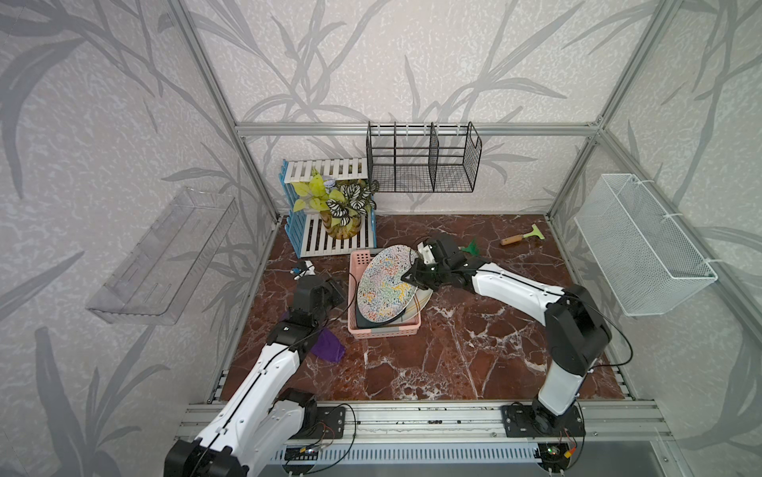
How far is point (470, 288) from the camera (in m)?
0.65
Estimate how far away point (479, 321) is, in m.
0.94
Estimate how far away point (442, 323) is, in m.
0.93
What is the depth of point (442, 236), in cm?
71.8
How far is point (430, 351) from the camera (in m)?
0.87
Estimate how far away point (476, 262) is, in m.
0.67
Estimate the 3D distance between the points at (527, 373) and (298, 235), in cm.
88.6
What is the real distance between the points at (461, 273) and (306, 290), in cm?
33.4
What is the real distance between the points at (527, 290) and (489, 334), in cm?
41.8
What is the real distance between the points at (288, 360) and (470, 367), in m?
0.54
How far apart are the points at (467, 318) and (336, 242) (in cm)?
54.9
